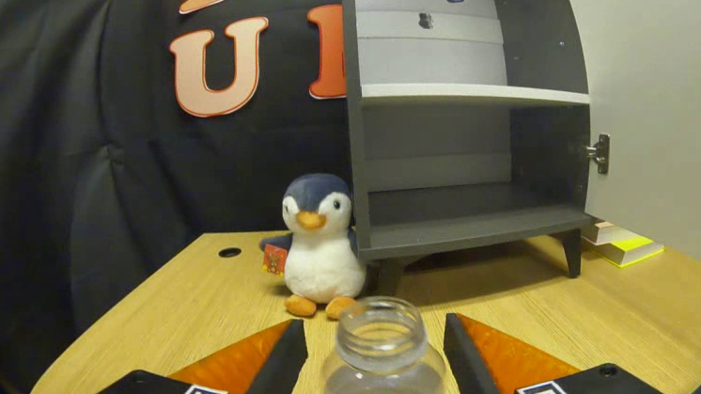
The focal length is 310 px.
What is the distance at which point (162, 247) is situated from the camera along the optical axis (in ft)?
2.909

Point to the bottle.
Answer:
(383, 392)

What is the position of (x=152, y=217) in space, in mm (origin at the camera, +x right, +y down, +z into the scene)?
(-668, 82, 863)

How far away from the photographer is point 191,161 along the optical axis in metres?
0.820

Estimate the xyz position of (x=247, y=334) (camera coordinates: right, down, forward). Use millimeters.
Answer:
(-157, 231, 392)

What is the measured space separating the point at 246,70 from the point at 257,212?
18.17 inches

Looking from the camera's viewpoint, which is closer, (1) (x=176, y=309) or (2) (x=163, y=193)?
(1) (x=176, y=309)

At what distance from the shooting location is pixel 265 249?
18.64 inches

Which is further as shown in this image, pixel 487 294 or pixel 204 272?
pixel 204 272

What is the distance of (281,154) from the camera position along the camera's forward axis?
81.0 cm

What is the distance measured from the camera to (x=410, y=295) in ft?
1.509

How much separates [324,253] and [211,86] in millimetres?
663

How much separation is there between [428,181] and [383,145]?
130 millimetres

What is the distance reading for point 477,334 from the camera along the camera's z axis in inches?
4.68

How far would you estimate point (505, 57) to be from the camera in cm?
56.7

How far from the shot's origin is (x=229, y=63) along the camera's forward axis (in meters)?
0.741

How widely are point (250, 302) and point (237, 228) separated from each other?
1.442 feet

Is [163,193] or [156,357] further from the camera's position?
[163,193]
